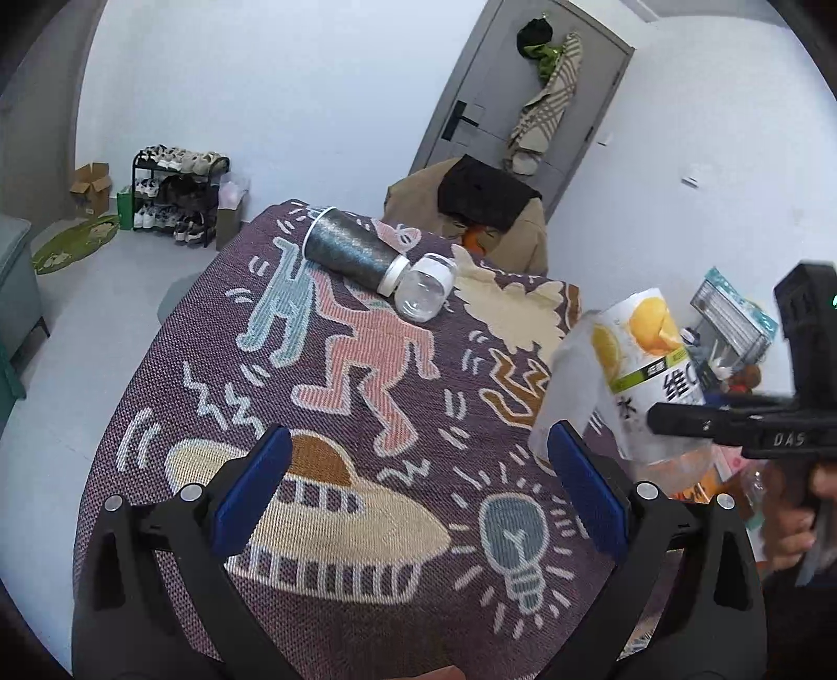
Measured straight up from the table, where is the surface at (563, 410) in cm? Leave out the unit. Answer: 5.2
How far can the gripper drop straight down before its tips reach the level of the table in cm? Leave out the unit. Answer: 14.8
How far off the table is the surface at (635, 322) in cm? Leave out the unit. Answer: 20.8
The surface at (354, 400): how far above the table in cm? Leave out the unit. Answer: 0.0
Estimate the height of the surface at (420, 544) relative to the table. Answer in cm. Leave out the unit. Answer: 0.0
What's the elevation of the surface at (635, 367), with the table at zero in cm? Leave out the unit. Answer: 19.0
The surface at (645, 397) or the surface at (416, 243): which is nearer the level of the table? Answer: surface at (416, 243)
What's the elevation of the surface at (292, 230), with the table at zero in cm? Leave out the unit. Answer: 1.7
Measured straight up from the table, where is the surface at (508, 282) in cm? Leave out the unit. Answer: 2.2
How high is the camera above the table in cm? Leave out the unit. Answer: 25.2
